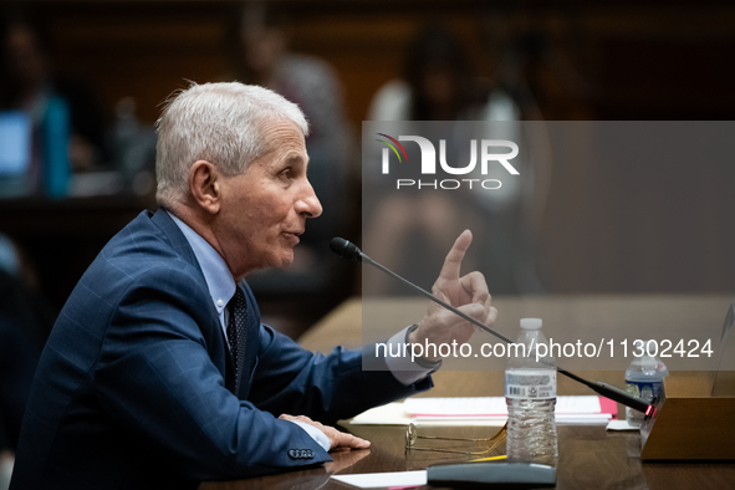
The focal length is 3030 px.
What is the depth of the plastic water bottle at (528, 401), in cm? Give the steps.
Edge pixels: (530, 318), (532, 461)
True span across the line of sight ≈ 16.4 cm
Span in the image = √((532 - 530)² + (461 - 318)²) = 143 px
Distance from the camera = focal length · true span / span in the image = 3030 · 16.4 / 143 = 347.5 cm
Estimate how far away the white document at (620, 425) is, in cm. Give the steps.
Edge pixels: (606, 425), (639, 425)
True span across the line of sight ≈ 4.0 cm
Span in the image = 639 - 606 = 33 px
Distance from the camera = focal length · true span / span in the image = 3030 · 4.0 / 33 = 367.3 cm
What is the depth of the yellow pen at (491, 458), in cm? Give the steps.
Edge pixels: (471, 461), (506, 456)
True span across the line of sight ≈ 4.1 cm
Span in the image = √((506 - 471)² + (461 - 456)²) = 35 px
Distance from the camera = focal length · true span / span in the image = 3030 · 4.1 / 35 = 354.9 cm
